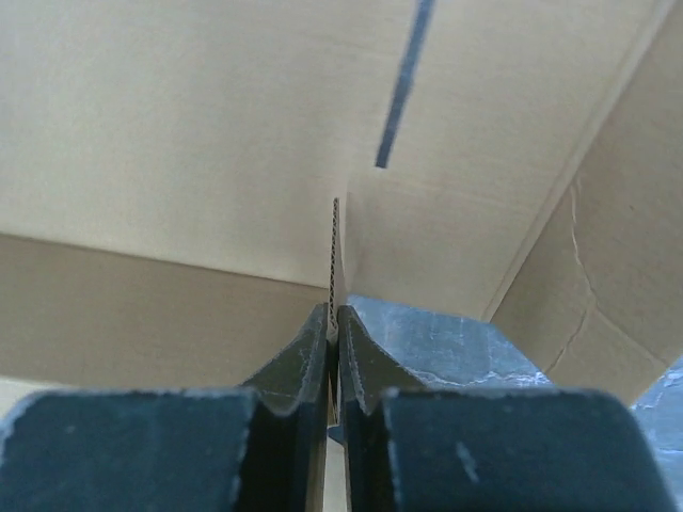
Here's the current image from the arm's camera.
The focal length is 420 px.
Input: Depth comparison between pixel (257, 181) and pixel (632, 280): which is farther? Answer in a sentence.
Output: Of the two, pixel (257, 181) and pixel (632, 280), the farther is pixel (257, 181).
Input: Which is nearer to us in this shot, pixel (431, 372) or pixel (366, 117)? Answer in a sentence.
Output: The nearer to the camera, of pixel (431, 372) and pixel (366, 117), is pixel (366, 117).
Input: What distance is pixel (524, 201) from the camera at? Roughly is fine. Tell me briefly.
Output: The image puts pixel (524, 201) at a depth of 173 millimetres.
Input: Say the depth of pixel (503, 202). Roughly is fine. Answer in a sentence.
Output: From the viewpoint of this photo, pixel (503, 202) is 174 millimetres away.
